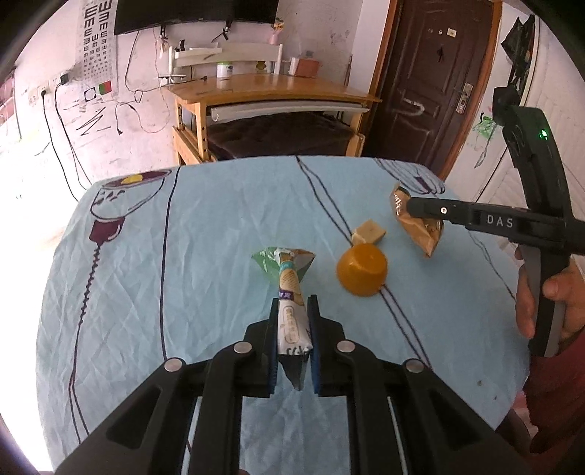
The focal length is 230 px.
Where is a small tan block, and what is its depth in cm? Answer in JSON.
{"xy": [370, 231], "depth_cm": 20.2}
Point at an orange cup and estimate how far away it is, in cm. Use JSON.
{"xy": [362, 269], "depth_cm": 15.7}
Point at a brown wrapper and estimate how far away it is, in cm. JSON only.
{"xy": [425, 233], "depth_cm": 18.1}
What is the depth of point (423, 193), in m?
0.30
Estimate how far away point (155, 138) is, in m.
1.07
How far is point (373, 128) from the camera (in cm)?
175.3
